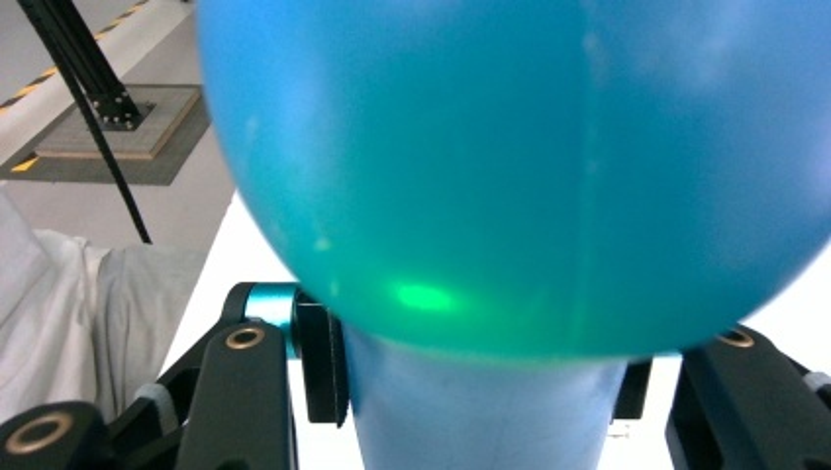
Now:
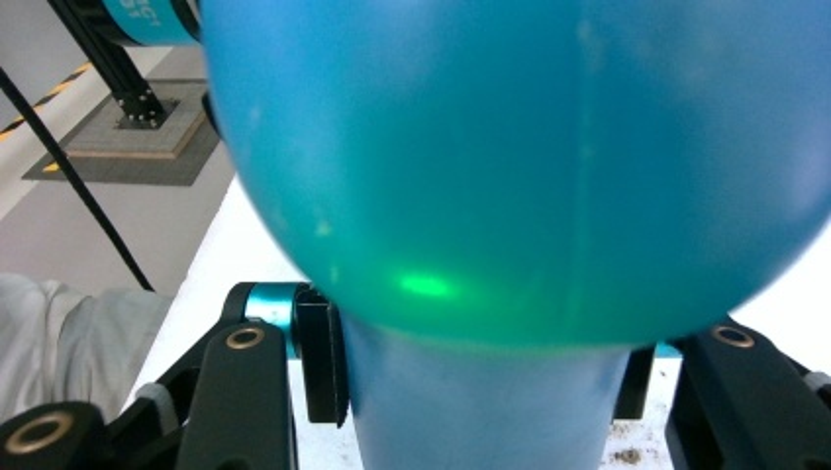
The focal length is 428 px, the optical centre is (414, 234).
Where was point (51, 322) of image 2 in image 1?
[89, 262]
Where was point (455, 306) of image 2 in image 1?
moved
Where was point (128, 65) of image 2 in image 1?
[104, 67]
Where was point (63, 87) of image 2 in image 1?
[30, 89]
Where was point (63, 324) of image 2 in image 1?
[100, 264]
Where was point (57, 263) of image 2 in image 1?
hidden
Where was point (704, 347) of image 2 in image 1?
on the gripper
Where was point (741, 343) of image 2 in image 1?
on the gripper
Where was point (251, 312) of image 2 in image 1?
on the gripper
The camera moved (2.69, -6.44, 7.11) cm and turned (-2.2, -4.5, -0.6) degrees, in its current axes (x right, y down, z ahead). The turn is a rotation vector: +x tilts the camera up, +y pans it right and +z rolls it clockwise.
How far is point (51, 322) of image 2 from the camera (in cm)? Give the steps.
Same point in image 1: (89, 262)
Lens distortion: small
With the camera's turn undone = (89, 262) rotated by (2.2, 4.5, 0.6) degrees = (139, 241)
Disparity in x = 139 − 51 = 88 px
Pixels from centre = 139 − 414 = -275 px
Depth = (focal length × move right − pixels from centre × move ahead) ÷ disparity = (428 × 2.69 − (-275) × 7.11) ÷ 88 = (1151.32 − (-1955.25)) ÷ 88 = 3106.57 ÷ 88 = 35.3 cm
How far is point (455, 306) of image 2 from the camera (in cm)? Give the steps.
Same point in image 1: it moved, so can't triangulate
Estimated depth ≈ 5.2 cm
